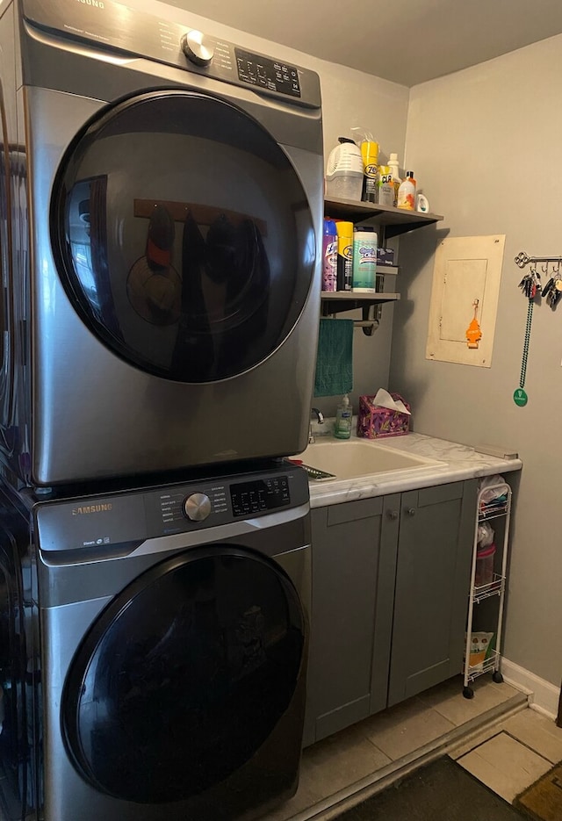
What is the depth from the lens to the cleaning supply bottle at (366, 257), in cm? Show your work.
Opposite edges: (365, 230), (364, 293)
Physical size across the line of sight ~ 21.8 cm
Apparent size = sqrt((365 - 364)**2 + (293 - 230)**2) = 63 px
Focal length ~ 580 px
Depth = focal length * physical size / apparent size = 580 * 21.8 / 63 = 200.7 cm
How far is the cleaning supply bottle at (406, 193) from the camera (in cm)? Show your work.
Opposite edges: (409, 171), (405, 210)
Physical size across the line of sight ~ 15.0 cm
Apparent size = sqrt((409 - 405)**2 + (210 - 171)**2) = 39 px
Depth = focal length * physical size / apparent size = 580 * 15.0 / 39 = 223.1 cm
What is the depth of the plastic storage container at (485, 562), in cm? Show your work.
Opposite edges: (486, 546), (483, 586)
Physical size across the line of sight ~ 15.2 cm
Apparent size = sqrt((486 - 483)**2 + (586 - 546)**2) = 40 px
Depth = focal length * physical size / apparent size = 580 * 15.2 / 40 = 220.4 cm
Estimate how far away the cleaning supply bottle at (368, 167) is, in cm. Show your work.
Opposite edges: (363, 129), (374, 203)
Physical size across the line of sight ~ 26.9 cm
Apparent size = sqrt((374 - 363)**2 + (203 - 129)**2) = 75 px
Depth = focal length * physical size / apparent size = 580 * 26.9 / 75 = 208.0 cm
